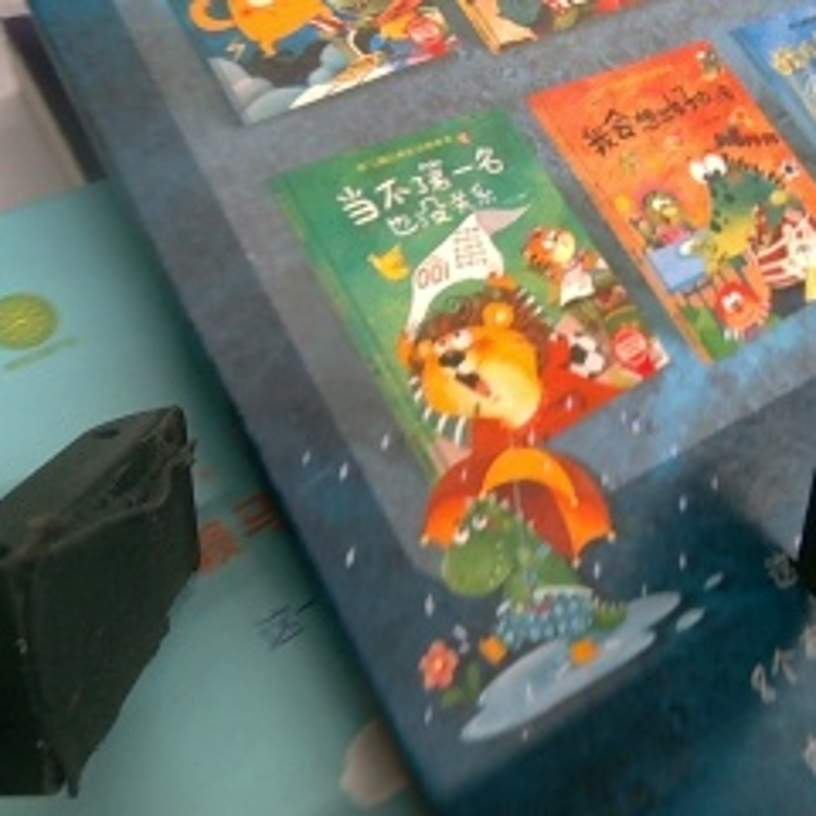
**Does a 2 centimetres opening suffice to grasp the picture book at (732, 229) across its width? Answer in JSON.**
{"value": false}

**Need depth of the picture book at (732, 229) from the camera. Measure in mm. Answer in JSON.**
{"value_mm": 119}

